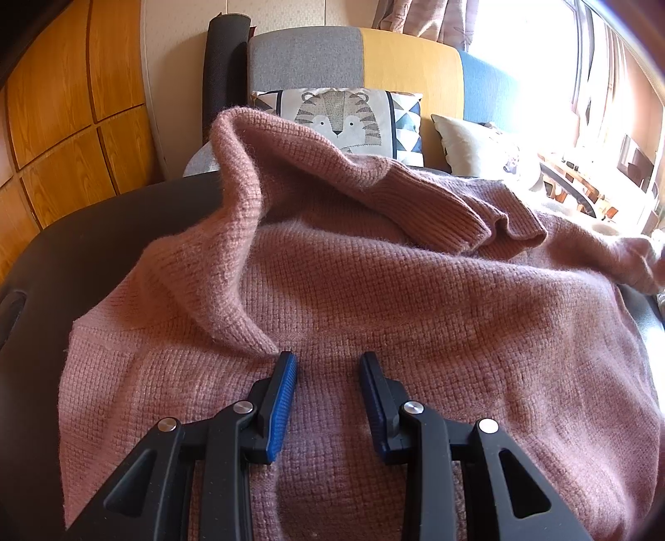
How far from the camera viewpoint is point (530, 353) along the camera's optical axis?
103 mm

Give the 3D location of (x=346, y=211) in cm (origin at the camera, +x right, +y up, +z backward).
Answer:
(1.3, 5.5, -16.9)

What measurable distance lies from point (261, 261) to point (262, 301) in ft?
0.089

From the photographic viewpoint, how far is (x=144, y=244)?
0.234 m

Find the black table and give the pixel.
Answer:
(104, 232)

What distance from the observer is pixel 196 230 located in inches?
4.25

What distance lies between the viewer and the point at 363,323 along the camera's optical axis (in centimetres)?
12.7

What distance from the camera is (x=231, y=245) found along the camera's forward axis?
0.336ft

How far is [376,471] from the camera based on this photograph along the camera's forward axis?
0.080 meters

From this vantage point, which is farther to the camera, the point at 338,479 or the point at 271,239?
the point at 271,239

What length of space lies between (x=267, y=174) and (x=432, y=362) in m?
0.138

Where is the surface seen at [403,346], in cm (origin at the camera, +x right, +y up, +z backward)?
(3.7, -2.6, -11.9)

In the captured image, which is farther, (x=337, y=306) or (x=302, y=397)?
(x=337, y=306)

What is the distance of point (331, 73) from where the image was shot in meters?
0.595

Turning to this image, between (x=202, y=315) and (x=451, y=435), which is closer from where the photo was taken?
(x=451, y=435)

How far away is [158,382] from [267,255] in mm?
95

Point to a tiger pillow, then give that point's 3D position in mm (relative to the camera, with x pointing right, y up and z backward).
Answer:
(336, 116), at (26, 498, -606)

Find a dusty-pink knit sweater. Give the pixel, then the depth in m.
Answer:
(374,291), 0.130 m

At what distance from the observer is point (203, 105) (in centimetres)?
66.8

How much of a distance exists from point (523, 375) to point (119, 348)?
22.3 cm
